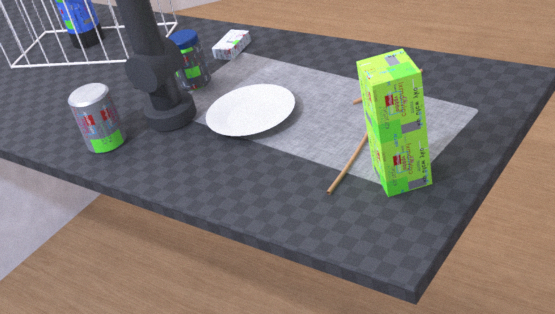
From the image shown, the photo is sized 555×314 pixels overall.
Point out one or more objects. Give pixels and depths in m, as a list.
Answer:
- can (97,118): 1.299 m
- box (231,44): 1.532 m
- plate (250,110): 1.354 m

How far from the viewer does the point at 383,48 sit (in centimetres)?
144.9

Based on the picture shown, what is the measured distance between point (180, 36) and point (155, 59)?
151 millimetres

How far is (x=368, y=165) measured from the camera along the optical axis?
45.71 inches

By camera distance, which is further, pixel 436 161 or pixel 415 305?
pixel 415 305

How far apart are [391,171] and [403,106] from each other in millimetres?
107

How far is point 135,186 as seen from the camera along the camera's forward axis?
49.02 inches

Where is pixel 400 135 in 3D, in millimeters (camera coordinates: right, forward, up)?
(171, 1033, 31)

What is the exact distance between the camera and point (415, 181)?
1086 mm

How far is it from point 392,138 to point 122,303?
134.1 cm

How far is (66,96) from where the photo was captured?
61.12 inches

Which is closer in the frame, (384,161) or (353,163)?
(384,161)

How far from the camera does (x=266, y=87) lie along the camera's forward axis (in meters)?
1.38

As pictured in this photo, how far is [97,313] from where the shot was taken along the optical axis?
212.7 cm

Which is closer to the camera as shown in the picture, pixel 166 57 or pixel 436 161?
pixel 436 161

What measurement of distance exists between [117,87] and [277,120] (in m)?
0.42

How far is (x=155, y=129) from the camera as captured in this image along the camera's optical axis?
4.475 feet

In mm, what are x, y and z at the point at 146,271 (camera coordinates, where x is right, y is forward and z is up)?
(-395, 2227, -346)
